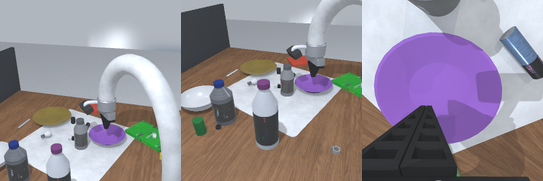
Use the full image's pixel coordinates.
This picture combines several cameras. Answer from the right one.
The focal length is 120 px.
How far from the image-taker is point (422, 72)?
0.145 m

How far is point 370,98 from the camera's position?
0.166 meters

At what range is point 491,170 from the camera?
247 millimetres

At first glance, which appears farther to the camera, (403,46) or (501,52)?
(501,52)

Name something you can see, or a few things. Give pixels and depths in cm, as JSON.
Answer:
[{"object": "plate", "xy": [439, 83], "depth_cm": 15.2}, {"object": "battery", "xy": [523, 53], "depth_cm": 12.3}]

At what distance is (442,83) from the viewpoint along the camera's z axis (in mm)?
152

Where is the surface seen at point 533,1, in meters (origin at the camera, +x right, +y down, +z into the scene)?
(0.080, -0.089, 0.118)

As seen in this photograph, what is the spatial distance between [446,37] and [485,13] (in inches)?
2.01

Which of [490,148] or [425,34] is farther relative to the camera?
[490,148]

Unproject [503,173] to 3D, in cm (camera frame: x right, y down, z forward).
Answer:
(10.9, 17.6, 25.2)

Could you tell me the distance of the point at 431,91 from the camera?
157 millimetres

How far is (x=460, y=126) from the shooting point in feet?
0.566

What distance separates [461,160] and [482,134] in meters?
0.078

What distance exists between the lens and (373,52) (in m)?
0.137

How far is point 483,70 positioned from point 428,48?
6.4cm

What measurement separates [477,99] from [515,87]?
54 mm

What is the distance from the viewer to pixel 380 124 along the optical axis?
7.37 inches
